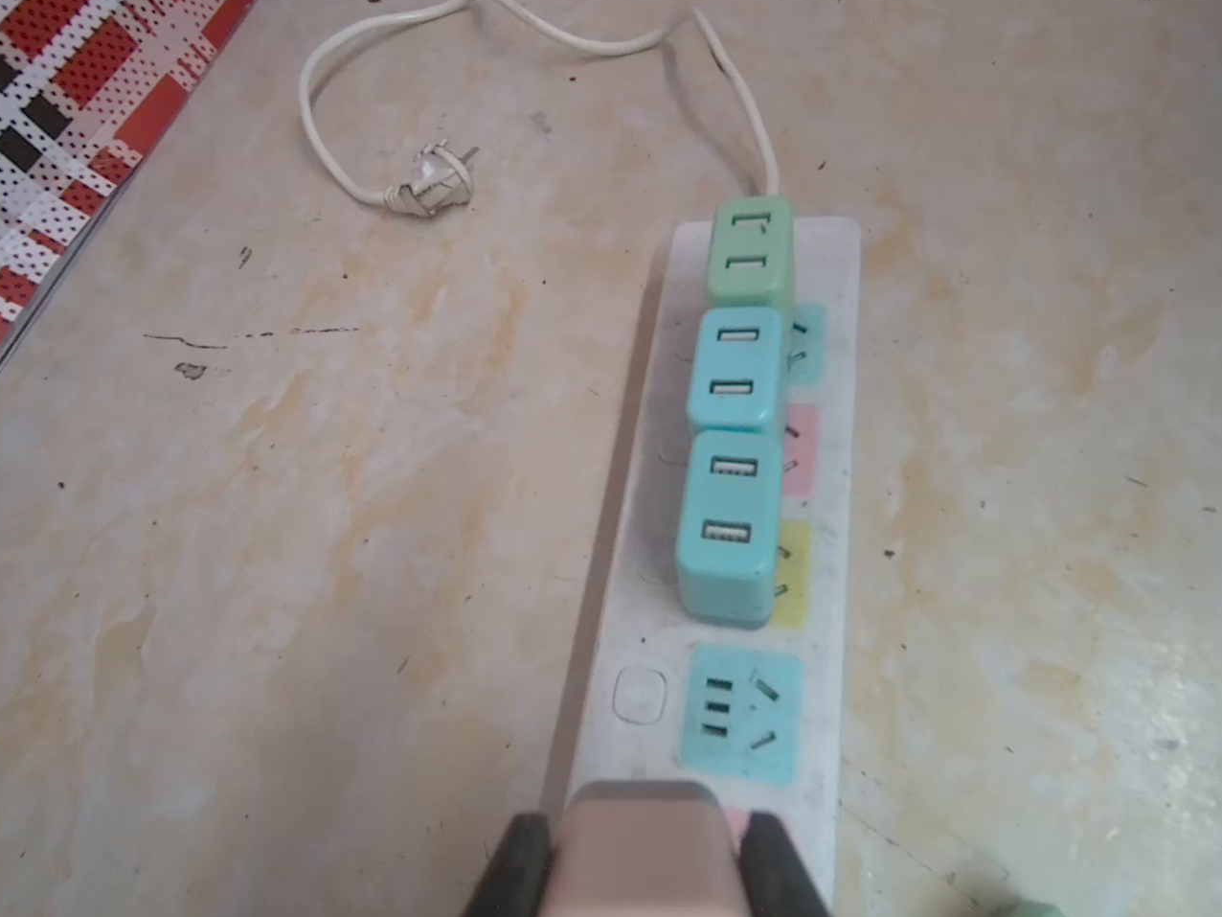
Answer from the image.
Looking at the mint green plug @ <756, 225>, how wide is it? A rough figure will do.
1 in
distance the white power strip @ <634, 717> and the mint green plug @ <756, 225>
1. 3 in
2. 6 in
2
